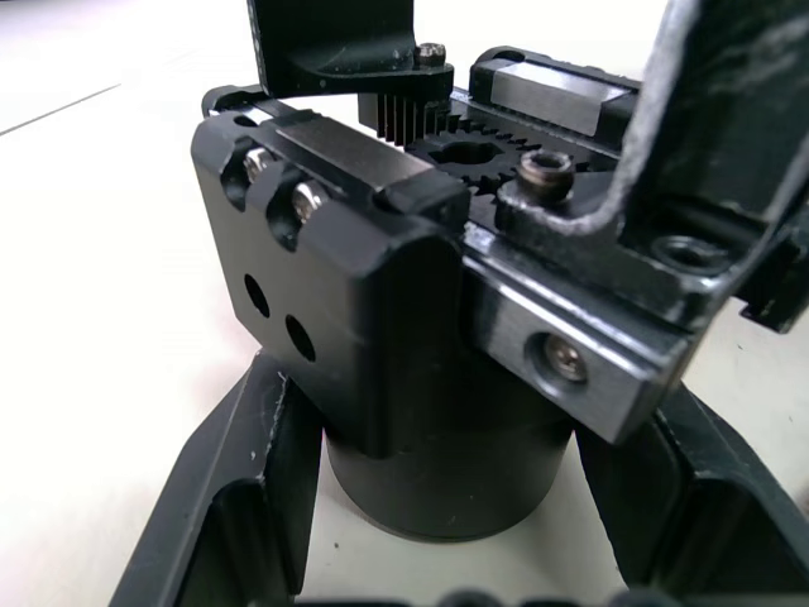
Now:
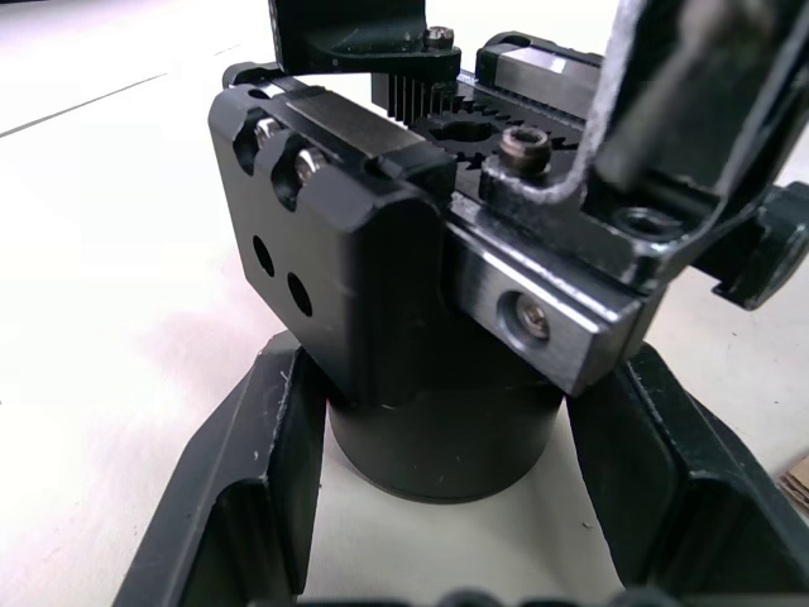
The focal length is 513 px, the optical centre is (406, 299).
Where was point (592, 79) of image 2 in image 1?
[595, 94]
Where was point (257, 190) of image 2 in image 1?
[248, 226]
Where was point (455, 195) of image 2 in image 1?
[468, 225]
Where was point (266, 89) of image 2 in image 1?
[250, 114]
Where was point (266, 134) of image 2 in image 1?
[257, 166]
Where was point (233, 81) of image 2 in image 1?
[213, 106]
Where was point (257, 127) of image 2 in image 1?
[246, 158]
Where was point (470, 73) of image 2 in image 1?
[463, 90]
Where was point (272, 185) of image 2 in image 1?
[267, 222]
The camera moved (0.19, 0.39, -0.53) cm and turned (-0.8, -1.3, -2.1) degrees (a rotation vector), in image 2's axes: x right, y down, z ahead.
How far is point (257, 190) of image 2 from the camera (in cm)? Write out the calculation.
Match in image 1: (248, 226)
Lens distortion: small
Without the rotation = (248, 226) rotated by (0.8, 1.3, 2.1) degrees = (263, 214)
Parallax in y = 214 - 190 = 24 px
Pixels from centre = 214 - 299 = -85 px
Depth = (focal length · move down - pixels from centre · move ahead) / parallax = (513 · 0.39 - (-85) · (-0.53)) / 24 = (200.07 - 45.05) / 24 = 155.02 / 24 = 6.5 cm
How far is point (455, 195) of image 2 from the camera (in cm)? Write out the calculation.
Match in image 1: (468, 225)
Lens distortion: small
Without the rotation = (468, 225) rotated by (0.8, 1.3, 2.1) degrees = (483, 220)
Parallax in x = 483 - 455 = 28 px
Pixels from centre = 483 - 406 = 77 px
Depth = (focal length · move right - pixels from centre · move ahead) / parallax = (513 · 0.19 - 77 · (-0.53)) / 28 = (97.47 - (-40.81)) / 28 = 138.28 / 28 = 4.9 cm
